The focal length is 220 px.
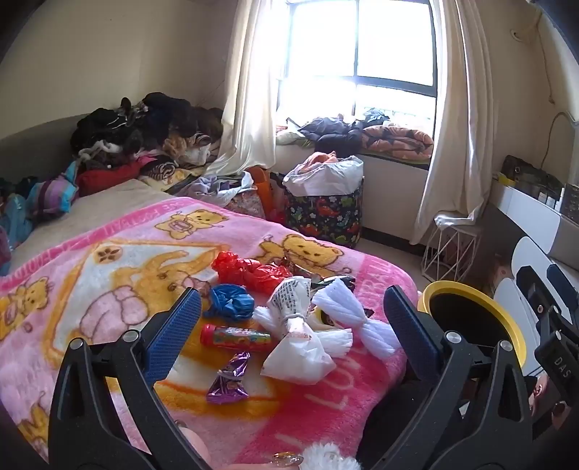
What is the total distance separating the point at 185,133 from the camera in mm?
1461

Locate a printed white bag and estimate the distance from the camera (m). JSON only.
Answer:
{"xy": [295, 325], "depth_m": 0.238}

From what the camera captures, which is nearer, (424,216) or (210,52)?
(424,216)

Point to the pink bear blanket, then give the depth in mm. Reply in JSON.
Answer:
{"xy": [119, 253], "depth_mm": 439}

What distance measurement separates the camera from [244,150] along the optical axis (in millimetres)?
1731

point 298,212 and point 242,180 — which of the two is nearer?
point 298,212

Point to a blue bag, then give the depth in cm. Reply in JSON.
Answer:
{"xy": [232, 301], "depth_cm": 31.5}

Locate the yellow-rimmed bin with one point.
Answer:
(512, 325)

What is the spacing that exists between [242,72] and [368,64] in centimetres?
131.4

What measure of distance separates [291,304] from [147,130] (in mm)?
1672

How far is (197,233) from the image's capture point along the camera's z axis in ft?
1.881

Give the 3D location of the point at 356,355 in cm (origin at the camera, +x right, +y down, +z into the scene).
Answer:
(9.4, 17.5, 26.7)

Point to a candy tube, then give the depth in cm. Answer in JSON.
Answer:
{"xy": [235, 338], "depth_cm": 25.0}

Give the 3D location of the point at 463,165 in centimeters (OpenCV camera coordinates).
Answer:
(105.8, -39.5, 99.8)

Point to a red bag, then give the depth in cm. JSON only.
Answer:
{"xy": [250, 272], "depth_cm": 37.4}

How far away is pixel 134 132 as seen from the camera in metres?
1.222

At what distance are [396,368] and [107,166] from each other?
1738 mm

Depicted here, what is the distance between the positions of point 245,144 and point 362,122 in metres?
0.962

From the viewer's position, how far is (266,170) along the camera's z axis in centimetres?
181.9

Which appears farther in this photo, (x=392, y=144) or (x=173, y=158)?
(x=173, y=158)

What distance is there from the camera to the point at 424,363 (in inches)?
2.45

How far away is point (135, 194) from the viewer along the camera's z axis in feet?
3.079

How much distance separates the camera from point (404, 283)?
0.440 metres
